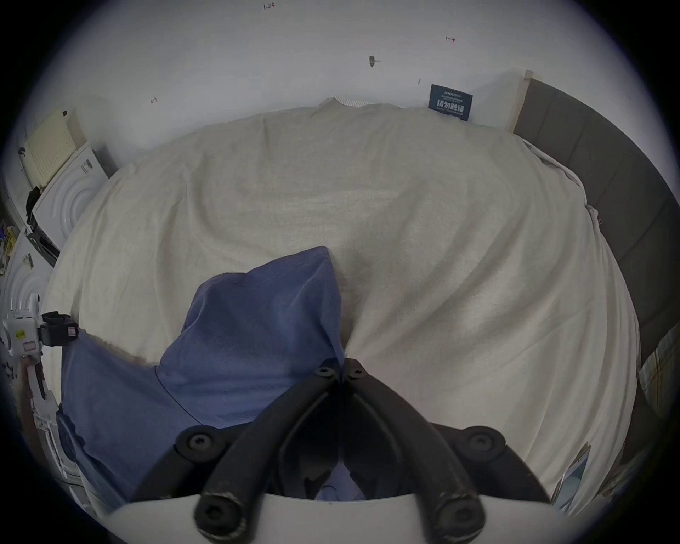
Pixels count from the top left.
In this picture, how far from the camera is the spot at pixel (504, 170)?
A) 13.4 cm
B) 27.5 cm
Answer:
B
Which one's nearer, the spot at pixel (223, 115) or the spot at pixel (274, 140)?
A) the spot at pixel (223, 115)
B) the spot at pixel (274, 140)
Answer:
B
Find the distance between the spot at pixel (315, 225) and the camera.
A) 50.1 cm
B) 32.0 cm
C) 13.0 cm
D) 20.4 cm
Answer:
D
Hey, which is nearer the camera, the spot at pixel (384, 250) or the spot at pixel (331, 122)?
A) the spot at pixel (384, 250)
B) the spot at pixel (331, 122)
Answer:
A
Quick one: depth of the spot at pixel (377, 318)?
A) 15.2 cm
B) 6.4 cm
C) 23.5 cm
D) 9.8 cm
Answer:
A
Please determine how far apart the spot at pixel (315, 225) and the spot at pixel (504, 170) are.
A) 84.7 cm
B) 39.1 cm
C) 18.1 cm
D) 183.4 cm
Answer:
B
